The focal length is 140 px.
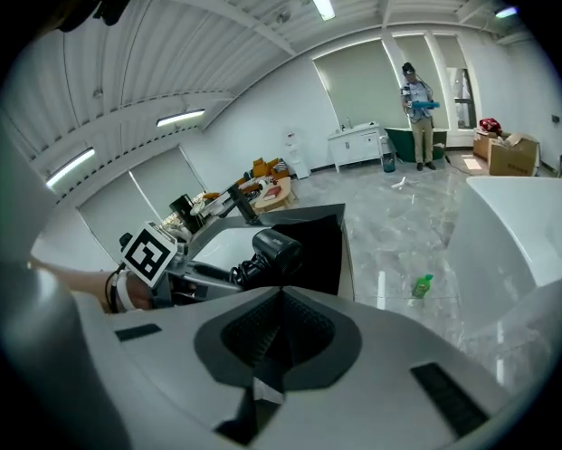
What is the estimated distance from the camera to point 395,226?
1.104 m

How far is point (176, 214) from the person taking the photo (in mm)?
3332

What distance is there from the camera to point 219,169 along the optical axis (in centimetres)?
459.5

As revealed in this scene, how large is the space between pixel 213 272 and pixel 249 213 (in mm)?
374

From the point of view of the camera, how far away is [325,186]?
2460mm

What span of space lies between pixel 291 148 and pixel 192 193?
3.458 meters

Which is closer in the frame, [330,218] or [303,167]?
[330,218]

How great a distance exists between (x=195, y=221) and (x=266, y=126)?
3316 mm

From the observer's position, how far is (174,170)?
3478 millimetres

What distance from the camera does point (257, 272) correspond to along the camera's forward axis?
0.230 metres

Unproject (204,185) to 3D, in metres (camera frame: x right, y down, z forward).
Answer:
(-2.646, -1.353, 4.217)

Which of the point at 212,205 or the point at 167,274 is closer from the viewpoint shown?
the point at 167,274

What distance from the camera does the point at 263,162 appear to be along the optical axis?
3.795 metres

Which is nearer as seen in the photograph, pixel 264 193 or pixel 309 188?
pixel 264 193

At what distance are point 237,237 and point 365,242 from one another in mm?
1130

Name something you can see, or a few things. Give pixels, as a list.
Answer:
- person (416, 110)

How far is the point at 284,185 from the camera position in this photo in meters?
1.946

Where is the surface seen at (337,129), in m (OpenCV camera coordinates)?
(1.269, -2.161, 2.549)
